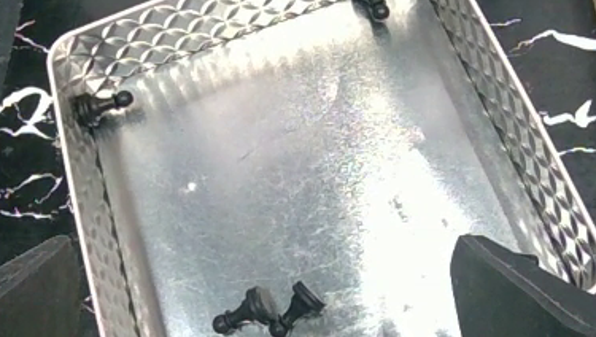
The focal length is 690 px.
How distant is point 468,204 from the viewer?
0.937ft

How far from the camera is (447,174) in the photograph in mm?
292

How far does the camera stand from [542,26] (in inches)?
12.48

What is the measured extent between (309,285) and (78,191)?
0.324 feet

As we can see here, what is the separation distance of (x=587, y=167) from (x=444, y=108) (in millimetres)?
63

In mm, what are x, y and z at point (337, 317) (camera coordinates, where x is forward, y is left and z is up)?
(275, -16, -59)

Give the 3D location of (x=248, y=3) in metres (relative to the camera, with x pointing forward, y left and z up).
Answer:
(0.311, 0.022, 0.074)

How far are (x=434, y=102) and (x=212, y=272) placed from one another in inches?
4.77

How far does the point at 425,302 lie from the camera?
27.3 cm

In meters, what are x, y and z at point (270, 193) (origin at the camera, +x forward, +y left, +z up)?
(0.298, 0.012, -0.011)

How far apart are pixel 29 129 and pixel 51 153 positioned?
0.02 metres

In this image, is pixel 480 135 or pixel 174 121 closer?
pixel 480 135

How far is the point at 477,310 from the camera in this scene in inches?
5.20

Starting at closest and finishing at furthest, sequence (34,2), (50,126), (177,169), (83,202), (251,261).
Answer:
1. (83,202)
2. (251,261)
3. (177,169)
4. (50,126)
5. (34,2)

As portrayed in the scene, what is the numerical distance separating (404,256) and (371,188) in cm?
3.2

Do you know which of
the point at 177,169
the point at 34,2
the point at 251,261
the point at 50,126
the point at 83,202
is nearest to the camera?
the point at 83,202

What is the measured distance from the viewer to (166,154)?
31.2cm

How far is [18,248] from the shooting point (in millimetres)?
307

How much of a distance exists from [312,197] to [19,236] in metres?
0.14

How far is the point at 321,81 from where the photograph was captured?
0.32 metres

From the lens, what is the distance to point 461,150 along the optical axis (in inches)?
11.60

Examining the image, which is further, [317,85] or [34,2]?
[34,2]

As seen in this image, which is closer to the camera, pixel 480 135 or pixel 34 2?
pixel 480 135
